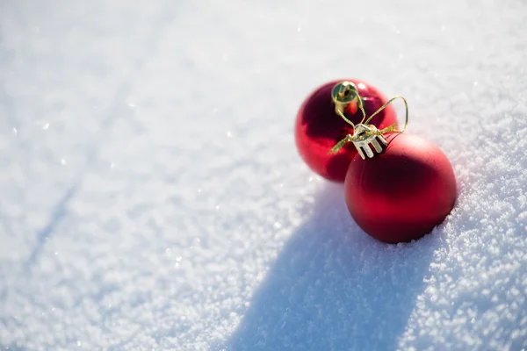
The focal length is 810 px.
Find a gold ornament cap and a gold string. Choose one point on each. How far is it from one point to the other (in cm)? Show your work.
Gold ornament cap: pixel (345, 97), depth: about 46.8 cm
Gold string: pixel (369, 119), depth: about 45.3 cm
Offset in the image plane: about 1.8 cm
Depth offset = 46.8 - 45.3 = 1.5 cm
Total distance = sqrt(offset in the image plane^2 + depth offset^2) = sqrt(1.8^2 + 1.5^2) = 2.3 cm
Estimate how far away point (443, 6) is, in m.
0.615
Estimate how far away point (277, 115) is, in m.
0.588
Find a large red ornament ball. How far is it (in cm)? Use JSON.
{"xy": [400, 189], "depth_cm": 44.0}
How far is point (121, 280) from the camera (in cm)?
51.7
